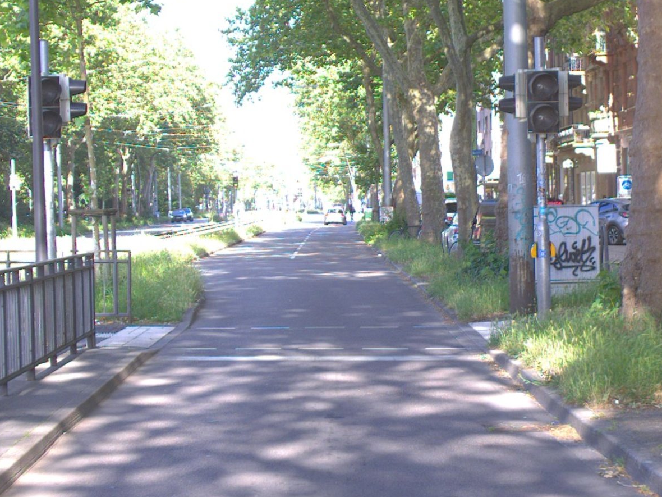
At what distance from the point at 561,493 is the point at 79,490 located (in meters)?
2.71

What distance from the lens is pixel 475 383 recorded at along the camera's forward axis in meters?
17.5

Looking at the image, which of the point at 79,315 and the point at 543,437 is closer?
the point at 543,437

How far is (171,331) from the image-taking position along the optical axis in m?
24.6

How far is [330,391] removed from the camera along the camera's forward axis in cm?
1674

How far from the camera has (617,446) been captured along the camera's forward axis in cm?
1211

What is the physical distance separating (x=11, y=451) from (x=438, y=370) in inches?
306

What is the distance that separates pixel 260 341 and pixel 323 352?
2.06 meters

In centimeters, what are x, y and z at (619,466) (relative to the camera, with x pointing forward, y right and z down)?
(1194, 179, 135)

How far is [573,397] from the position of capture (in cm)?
1489

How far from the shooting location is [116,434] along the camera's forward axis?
44.9 feet

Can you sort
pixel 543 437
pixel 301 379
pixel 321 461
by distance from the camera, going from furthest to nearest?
pixel 301 379, pixel 543 437, pixel 321 461

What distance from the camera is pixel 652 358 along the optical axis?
558 inches

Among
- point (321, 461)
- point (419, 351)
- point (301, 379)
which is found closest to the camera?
point (321, 461)

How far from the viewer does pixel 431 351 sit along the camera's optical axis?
21298mm

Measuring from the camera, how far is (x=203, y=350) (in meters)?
21.8

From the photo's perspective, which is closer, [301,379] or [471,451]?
[471,451]

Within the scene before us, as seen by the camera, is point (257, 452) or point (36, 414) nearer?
point (257, 452)

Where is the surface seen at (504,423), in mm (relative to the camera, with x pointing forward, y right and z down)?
(14463, 1304, 1310)

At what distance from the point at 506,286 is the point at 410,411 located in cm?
1498

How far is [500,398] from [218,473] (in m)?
5.10

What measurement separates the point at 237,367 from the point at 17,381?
487cm

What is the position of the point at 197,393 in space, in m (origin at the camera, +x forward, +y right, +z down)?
(16.63, -1.15, 1.25)
